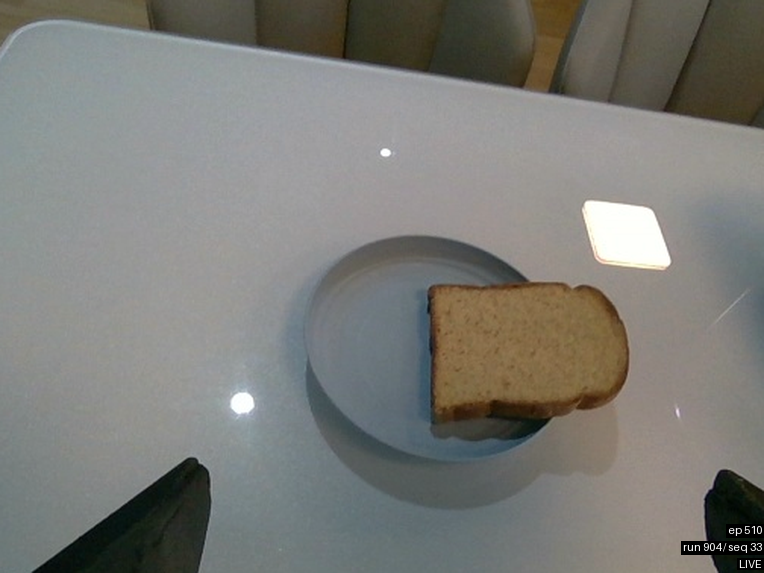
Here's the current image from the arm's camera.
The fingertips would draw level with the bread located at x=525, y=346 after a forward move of 30.8 cm.
